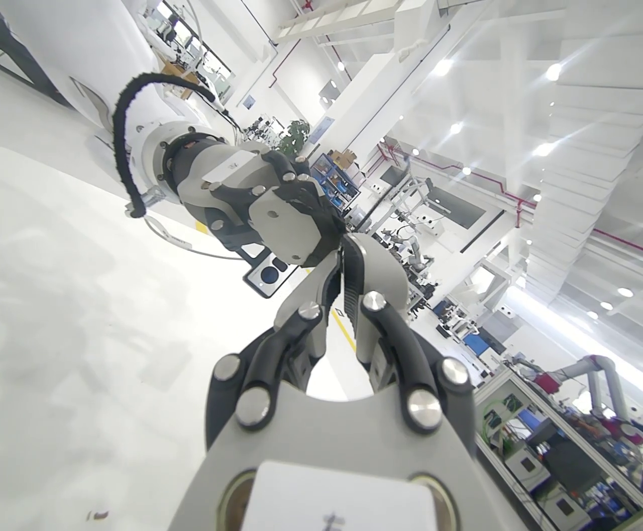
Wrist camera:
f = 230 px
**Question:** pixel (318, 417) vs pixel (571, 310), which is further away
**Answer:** I think pixel (571, 310).

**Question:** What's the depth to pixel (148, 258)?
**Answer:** 37.8cm or so.

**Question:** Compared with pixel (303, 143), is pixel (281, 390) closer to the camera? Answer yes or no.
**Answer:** Yes

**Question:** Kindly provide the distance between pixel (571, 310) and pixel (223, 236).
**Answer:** It comes to 923.7cm.

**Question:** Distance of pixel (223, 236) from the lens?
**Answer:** It's 15.4cm away.

